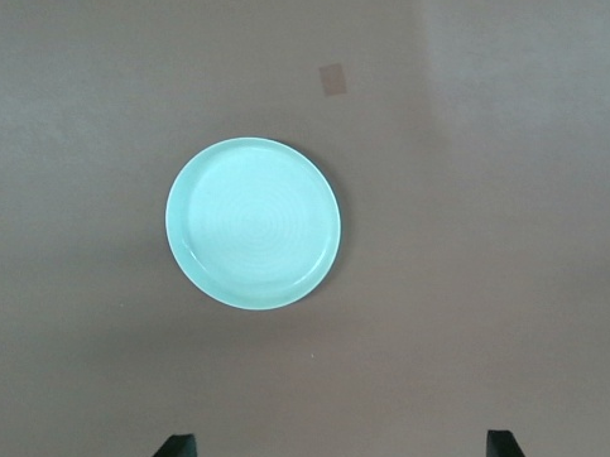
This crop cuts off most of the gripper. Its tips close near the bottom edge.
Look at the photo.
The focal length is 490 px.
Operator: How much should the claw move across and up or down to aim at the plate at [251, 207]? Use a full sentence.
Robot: Before approaching the plate, the arm must first move 12.3 centimeters to the left and 8.3 centimeters up.
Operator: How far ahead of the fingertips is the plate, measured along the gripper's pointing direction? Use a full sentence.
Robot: The approach depth from the fingertips to the plate is about 37.2 centimeters.
